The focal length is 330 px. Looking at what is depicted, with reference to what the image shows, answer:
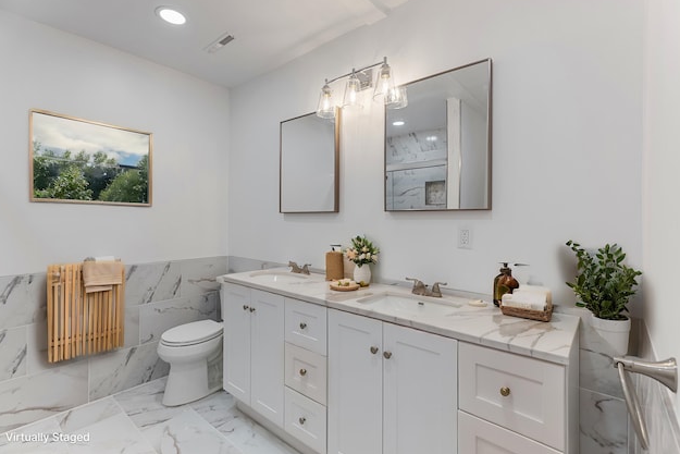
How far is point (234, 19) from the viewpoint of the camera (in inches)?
81.5

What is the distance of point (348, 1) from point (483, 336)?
1908 mm

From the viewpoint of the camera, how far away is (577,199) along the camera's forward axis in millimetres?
1393

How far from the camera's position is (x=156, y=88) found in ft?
8.81

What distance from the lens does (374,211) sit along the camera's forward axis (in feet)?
6.85

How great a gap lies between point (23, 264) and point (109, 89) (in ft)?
4.40

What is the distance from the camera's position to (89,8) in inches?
77.7

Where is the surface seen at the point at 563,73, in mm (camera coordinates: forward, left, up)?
(1430, -970, 667)

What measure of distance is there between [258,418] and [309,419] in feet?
2.02

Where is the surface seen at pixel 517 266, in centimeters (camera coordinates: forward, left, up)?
(154, -83, -18)

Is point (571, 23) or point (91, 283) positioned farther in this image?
point (91, 283)

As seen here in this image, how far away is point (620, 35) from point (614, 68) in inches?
5.0

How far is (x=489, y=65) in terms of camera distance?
5.28 feet

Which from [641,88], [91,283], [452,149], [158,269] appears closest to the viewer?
[641,88]

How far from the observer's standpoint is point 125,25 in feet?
7.07

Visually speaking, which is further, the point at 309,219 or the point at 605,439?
the point at 309,219

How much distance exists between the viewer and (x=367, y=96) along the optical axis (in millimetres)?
2122

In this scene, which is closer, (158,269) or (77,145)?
(77,145)

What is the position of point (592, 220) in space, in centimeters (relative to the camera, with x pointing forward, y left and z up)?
(136, -104, 3)

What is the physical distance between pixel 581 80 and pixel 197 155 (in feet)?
9.16

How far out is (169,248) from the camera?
2.77 m

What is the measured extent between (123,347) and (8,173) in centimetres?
141

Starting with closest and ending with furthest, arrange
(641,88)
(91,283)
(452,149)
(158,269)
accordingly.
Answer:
(641,88), (452,149), (91,283), (158,269)
